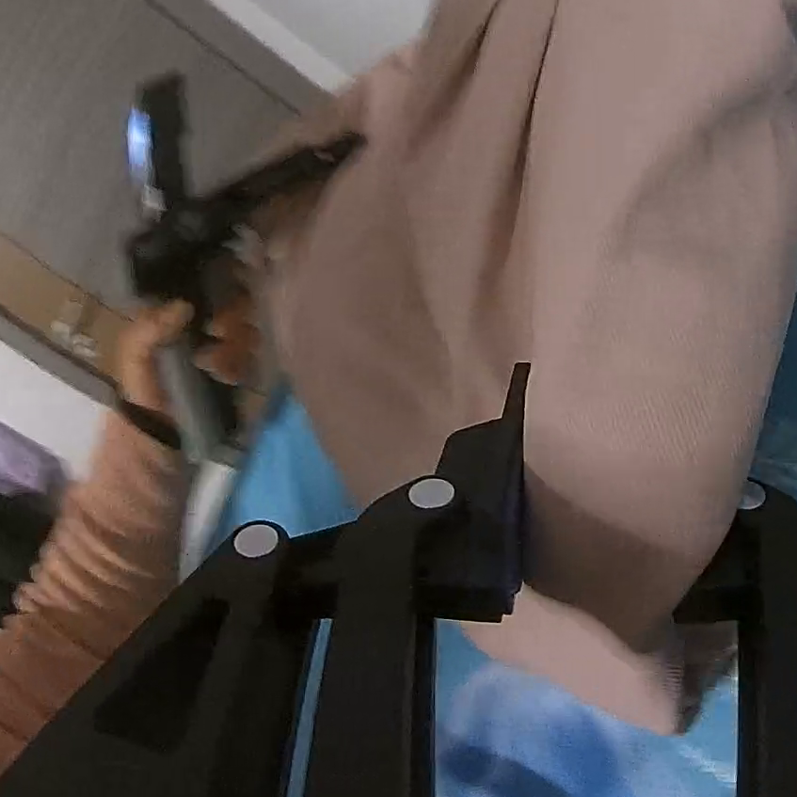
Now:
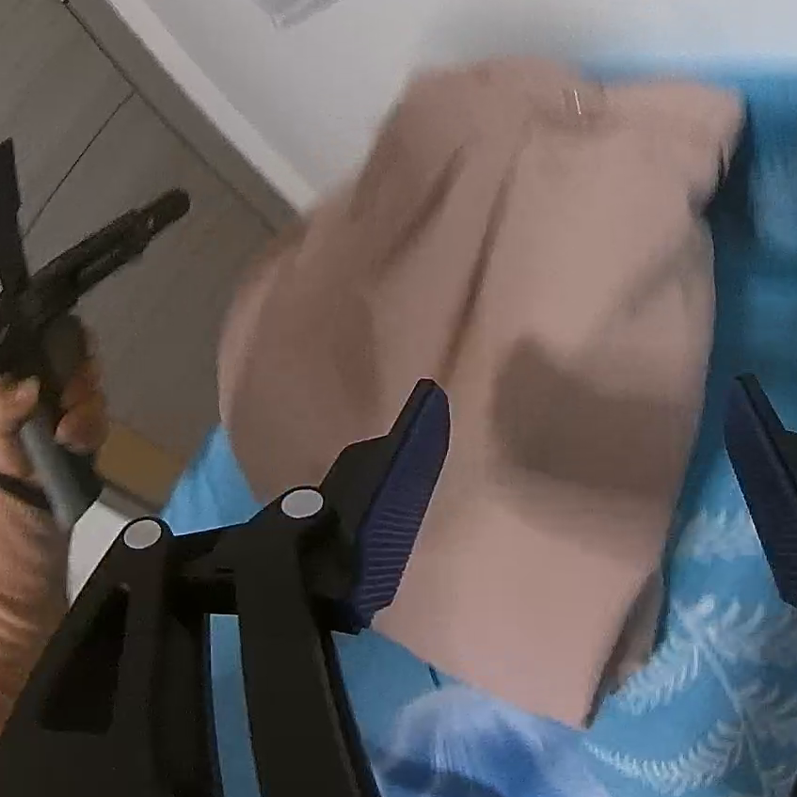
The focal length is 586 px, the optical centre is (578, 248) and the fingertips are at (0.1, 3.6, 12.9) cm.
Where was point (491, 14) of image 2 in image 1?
out of view
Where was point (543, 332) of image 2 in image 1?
[597, 184]
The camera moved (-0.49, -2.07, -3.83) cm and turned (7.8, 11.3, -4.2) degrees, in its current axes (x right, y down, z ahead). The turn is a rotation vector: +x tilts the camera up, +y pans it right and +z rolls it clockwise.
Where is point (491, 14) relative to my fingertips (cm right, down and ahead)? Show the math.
Match in image 1: out of view, so can't triangulate
Depth ≈ 24.4 cm
Right of the camera ≈ -3.9 cm
Down from the camera ≈ -10.4 cm
Offset = (right, down, depth) − fingertips = (-3.9, -10.4, 24.4) − (0.1, 3.6, 12.9) = (-4.0, -14.0, 11.5) cm
Between the fingers? no
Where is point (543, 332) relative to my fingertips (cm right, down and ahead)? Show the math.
Match in image 1: (597, 184)
Lens distortion: small
With the camera's turn undone = (597, 184) rotated by (-7.8, -11.3, 4.2) degrees = (482, 261)
Shift in y = 261 − 332 = -71 px
Pixels from centre = 261 − 248 = 13 px
Depth = (focal length × move down − pixels from centre × move ahead) ÷ shift = (586 × (-2.07) − 13 × (-3.83)) ÷ (-71) = (-1213.02 − (-49.79)) ÷ (-71) = -1163.23 ÷ (-71) = 16.4 cm
Right of the camera = (x − centre x) × depth ÷ focal length = (543 − 578) × 16.4 ÷ 586 = -1.0 cm
Down from the camera = (y − centre y) × depth ÷ focal length = (332 − 248) × 16.4 ÷ 586 = 2.4 cm
Offset = (right, down, depth) − fingertips = (-1.0, 2.4, 16.4) − (0.1, 3.6, 12.9) = (-1.1, -1.2, 3.5) cm
Between the fingers? no
